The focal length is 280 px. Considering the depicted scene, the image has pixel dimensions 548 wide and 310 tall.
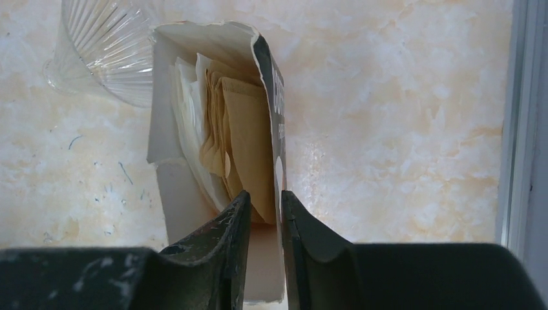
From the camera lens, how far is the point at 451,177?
279mm

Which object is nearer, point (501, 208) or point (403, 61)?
point (403, 61)

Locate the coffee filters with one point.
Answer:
(242,142)

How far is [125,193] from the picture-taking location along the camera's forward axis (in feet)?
0.88

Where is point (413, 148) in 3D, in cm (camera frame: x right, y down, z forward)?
(13.7, -0.8, 27.5)

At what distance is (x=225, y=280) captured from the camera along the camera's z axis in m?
0.08

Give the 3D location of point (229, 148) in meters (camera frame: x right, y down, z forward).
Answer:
(-0.024, -0.004, 0.153)

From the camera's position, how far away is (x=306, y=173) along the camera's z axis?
10.72 inches

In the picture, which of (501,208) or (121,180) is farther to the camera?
(501,208)

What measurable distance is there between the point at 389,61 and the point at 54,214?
35.4 centimetres

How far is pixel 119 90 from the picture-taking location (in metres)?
0.26

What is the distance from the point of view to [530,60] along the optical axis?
27.7cm

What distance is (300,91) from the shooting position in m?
0.27

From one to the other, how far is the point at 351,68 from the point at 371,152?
8.3cm

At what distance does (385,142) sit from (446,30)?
12.2cm

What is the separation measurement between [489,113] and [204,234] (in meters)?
0.31

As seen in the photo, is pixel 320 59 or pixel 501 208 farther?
pixel 501 208

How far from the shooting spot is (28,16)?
0.25m
